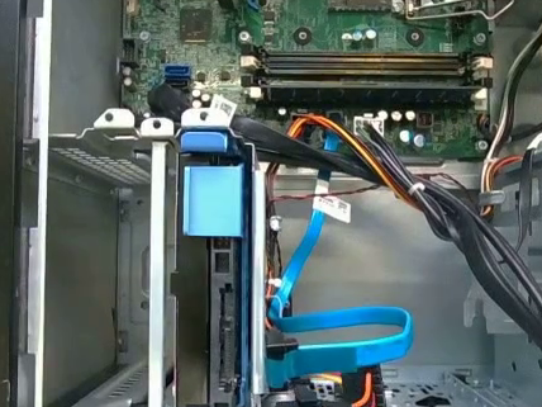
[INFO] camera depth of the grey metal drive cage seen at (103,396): 9.0 in
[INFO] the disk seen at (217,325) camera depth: 7.4 in
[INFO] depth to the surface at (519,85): 13.4 in
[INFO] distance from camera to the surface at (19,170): 7.0 in
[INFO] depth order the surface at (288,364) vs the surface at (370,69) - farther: the surface at (370,69)
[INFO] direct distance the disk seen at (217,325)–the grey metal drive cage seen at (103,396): 3.3 in
